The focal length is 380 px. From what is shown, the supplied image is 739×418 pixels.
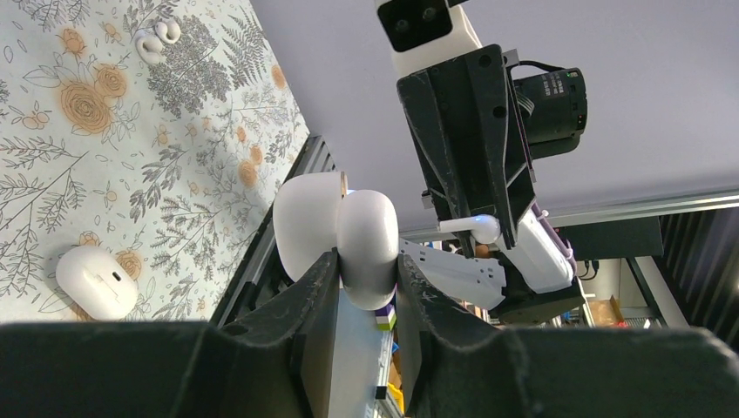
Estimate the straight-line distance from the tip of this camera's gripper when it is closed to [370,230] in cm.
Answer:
2.4

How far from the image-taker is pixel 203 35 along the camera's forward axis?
1.551 ft

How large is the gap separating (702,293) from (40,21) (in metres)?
4.645

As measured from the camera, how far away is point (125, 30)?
14.28 inches

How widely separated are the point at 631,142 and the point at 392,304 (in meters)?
0.629

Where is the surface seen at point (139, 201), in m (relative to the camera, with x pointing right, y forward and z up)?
(-0.219, 0.353, 0.011)

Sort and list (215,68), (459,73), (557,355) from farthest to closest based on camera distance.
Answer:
(215,68) → (459,73) → (557,355)

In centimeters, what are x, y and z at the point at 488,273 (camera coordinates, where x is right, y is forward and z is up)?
(16.5, 52.7, -8.5)

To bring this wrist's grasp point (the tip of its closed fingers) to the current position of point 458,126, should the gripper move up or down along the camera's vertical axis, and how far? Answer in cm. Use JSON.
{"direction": "up", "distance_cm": 7.5}

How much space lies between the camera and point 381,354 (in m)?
0.932

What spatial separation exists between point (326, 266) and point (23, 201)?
275 mm

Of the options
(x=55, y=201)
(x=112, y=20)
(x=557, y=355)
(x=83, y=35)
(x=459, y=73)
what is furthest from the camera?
(x=112, y=20)

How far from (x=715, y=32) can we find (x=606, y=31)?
15.2 centimetres

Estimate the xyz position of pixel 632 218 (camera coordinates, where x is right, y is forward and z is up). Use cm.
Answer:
(55.0, 78.2, -1.1)

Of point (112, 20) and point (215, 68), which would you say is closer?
point (112, 20)

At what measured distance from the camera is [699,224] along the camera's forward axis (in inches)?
131.16

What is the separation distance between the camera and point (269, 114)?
0.596 m

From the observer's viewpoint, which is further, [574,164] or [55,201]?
[574,164]

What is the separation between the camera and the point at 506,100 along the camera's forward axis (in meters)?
0.217

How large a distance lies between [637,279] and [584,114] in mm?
4536

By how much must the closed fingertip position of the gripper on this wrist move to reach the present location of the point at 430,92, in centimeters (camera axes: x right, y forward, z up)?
(3.9, 8.3, 9.4)

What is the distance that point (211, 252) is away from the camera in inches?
17.07

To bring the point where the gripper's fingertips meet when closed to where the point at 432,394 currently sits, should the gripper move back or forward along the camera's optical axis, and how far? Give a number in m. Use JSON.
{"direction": "back", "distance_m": 0.088}

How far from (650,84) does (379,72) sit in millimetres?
456

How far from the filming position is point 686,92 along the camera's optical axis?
2.035ft

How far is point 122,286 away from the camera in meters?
0.300
